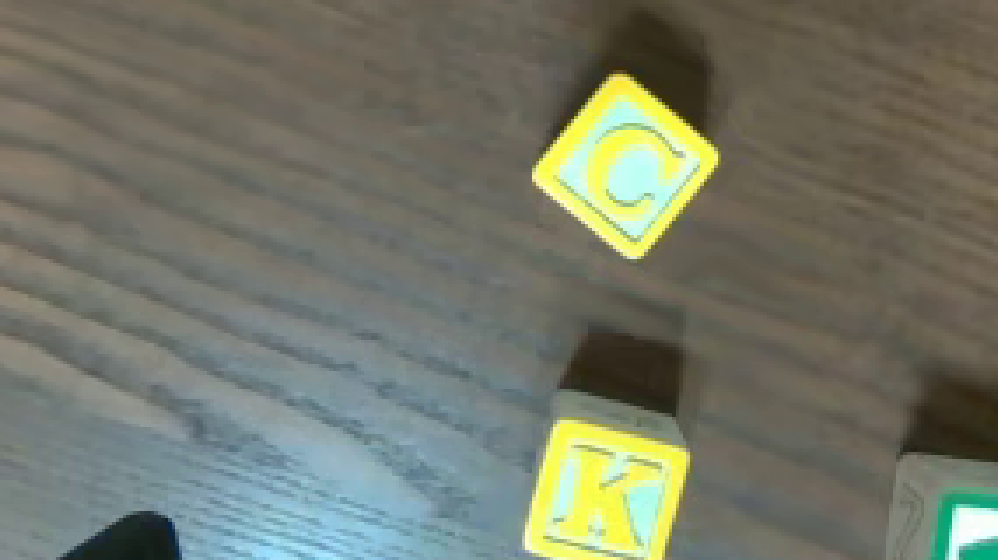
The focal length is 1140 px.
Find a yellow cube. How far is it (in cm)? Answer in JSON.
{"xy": [625, 173], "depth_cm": 24.2}
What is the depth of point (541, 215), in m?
0.272
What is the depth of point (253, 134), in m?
0.269
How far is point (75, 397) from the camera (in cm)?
26.8
